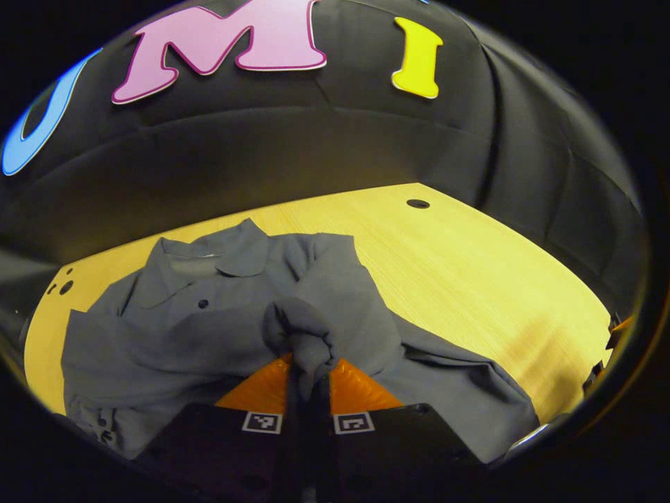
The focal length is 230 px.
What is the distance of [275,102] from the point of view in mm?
278

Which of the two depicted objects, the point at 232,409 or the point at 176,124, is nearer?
the point at 232,409

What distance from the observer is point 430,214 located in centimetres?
41.5

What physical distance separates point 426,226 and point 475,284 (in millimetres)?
160

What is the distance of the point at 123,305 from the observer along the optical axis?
19.9 cm

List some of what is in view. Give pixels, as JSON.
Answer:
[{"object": "grey shirt", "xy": [192, 314]}]

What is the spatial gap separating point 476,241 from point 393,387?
0.306 meters

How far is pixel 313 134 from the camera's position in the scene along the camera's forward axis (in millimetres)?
356

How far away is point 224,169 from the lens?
13.54 inches

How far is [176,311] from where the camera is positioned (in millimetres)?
214

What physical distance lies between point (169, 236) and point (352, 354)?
0.427 m

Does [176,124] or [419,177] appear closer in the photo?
[176,124]

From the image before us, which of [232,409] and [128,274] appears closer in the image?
[232,409]

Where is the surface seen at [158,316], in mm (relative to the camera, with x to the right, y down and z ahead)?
(-218, 92, 203)

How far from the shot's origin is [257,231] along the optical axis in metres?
0.350

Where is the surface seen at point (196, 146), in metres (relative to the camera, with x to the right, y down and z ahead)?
(-0.226, -0.205, 0.284)

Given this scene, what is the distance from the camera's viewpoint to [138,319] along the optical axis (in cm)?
19.0

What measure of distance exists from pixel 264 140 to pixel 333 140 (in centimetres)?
13.2
